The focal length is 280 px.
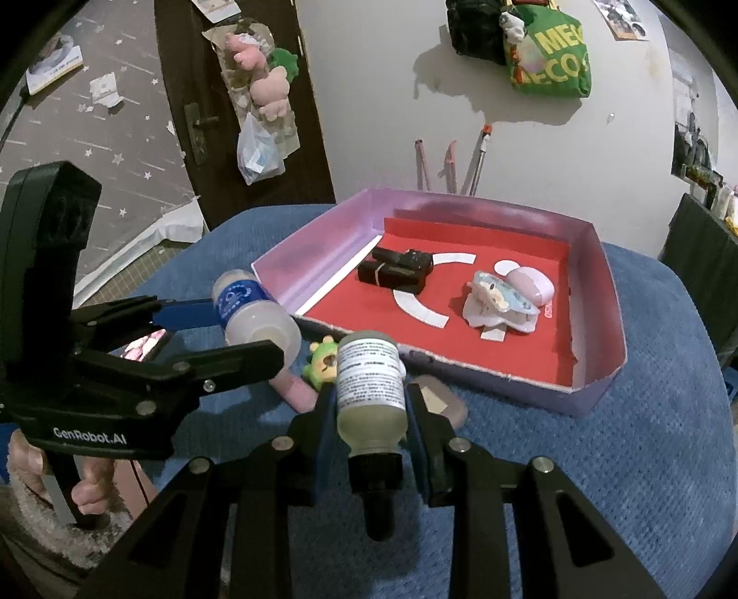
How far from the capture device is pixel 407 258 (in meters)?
0.31

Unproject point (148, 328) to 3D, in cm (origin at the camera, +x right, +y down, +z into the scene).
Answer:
(-13.9, 0.5, 13.7)

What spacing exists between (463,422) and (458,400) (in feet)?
0.05

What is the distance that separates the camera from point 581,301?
0.780 feet

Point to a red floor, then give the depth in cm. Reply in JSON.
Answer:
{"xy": [547, 349], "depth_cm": 20.5}

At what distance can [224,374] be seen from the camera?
0.309 feet

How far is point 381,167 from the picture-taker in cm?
130.0

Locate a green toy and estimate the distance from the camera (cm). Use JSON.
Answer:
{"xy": [326, 360], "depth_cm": 20.3}

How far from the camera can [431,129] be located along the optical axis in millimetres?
1040

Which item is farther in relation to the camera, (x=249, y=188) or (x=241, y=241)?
(x=249, y=188)

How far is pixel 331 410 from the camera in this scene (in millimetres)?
98

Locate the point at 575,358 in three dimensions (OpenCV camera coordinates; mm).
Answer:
(170, 32, 187)

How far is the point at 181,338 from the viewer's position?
0.990 feet

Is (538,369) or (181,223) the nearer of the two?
(538,369)

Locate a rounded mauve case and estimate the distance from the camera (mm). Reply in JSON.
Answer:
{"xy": [438, 400], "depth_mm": 181}

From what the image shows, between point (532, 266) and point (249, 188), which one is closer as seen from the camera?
point (532, 266)

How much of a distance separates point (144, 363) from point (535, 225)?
0.37 metres

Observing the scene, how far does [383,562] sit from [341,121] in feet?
5.23

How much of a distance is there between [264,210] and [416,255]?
48.1 cm

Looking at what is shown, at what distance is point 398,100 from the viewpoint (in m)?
1.00
